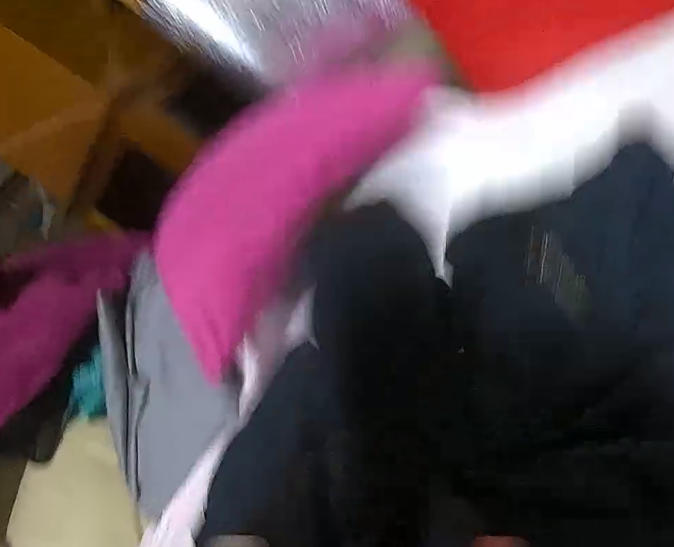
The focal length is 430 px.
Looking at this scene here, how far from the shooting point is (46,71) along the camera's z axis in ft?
2.239

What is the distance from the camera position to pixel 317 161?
43.5 cm

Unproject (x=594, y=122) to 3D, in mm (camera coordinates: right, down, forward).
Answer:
(250, -164, 353)

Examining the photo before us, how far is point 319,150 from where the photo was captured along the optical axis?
43.7cm

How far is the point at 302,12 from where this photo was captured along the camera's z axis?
0.758 metres

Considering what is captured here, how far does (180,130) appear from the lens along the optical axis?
784 millimetres

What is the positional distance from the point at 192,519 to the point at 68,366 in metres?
0.354

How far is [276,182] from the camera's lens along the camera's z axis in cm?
44.6

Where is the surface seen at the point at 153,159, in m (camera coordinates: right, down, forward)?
(-0.383, -0.254, 0.825)

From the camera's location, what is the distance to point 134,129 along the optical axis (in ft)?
2.529

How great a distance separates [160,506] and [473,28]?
87.6 centimetres

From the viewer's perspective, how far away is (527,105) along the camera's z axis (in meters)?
0.462

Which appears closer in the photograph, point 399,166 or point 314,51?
point 399,166

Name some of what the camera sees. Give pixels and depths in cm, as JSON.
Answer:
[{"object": "pillow", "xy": [283, 198], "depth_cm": 43.9}]

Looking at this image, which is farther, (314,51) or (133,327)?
(314,51)

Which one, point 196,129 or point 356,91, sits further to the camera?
point 196,129

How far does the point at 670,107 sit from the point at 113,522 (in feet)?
2.930

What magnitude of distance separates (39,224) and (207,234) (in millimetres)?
4400
